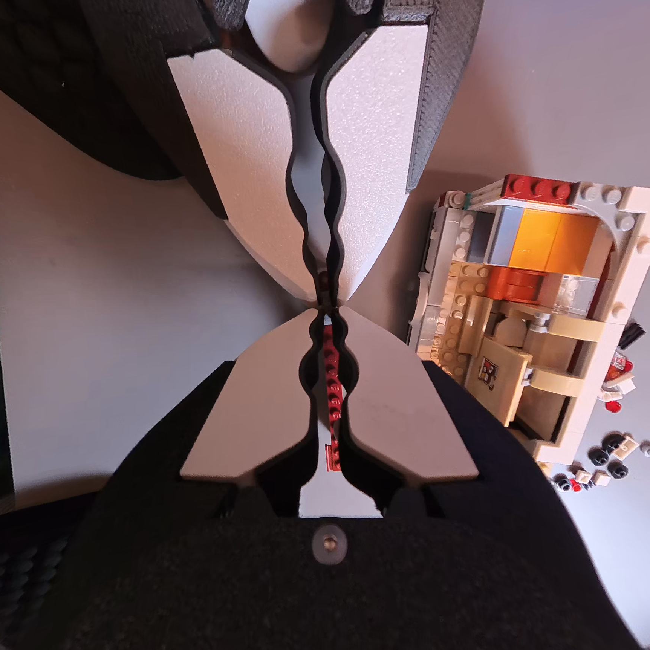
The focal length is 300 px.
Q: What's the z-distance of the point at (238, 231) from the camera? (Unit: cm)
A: 10.5 cm
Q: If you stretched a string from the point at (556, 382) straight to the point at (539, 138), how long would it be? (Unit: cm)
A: 13.1 cm
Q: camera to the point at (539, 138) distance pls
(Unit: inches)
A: 6.4 in
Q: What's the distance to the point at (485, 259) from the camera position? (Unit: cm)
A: 13.5 cm
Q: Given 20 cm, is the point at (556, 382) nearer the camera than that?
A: yes
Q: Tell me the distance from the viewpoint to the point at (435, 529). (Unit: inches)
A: 2.0 in
